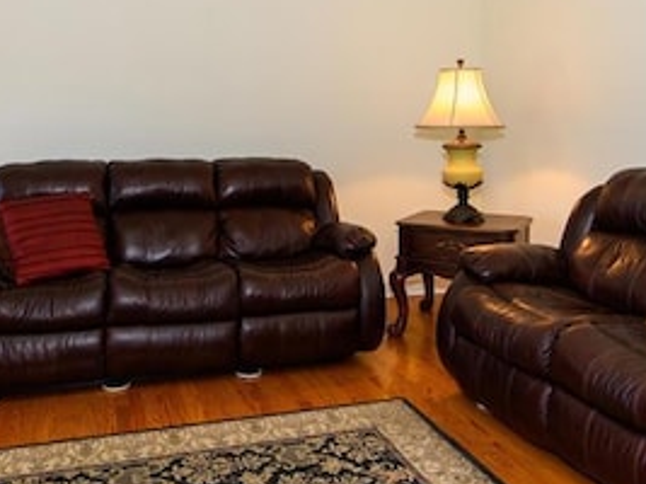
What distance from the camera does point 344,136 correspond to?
182 inches

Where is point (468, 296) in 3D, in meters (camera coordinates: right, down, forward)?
(0.60, 0.21, 3.06)

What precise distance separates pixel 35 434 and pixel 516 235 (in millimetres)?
2577

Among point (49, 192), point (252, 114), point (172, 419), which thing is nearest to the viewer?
point (172, 419)

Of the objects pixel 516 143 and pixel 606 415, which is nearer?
pixel 606 415

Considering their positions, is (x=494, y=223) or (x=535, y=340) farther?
(x=494, y=223)

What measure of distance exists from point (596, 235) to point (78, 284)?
233cm

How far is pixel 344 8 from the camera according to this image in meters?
4.48

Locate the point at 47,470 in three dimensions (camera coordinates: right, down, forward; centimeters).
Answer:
(-96, 77, 251)

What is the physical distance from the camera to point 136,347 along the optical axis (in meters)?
3.18

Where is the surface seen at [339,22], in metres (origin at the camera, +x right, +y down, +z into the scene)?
(0.11, -1.47, 4.49)

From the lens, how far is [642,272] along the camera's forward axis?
9.57 ft

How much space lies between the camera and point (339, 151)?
462cm

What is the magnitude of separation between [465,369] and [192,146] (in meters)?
2.18

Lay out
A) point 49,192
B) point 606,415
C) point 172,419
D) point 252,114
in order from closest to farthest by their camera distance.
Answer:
point 606,415 < point 172,419 < point 49,192 < point 252,114

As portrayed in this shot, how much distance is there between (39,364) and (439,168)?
9.58 ft

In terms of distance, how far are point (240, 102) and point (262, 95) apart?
151 millimetres

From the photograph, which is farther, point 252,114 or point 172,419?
point 252,114

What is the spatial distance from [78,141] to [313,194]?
1437 mm

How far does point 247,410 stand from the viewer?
308 centimetres

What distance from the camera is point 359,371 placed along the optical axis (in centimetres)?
355

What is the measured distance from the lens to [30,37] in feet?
12.6

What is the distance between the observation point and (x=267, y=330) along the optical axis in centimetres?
335
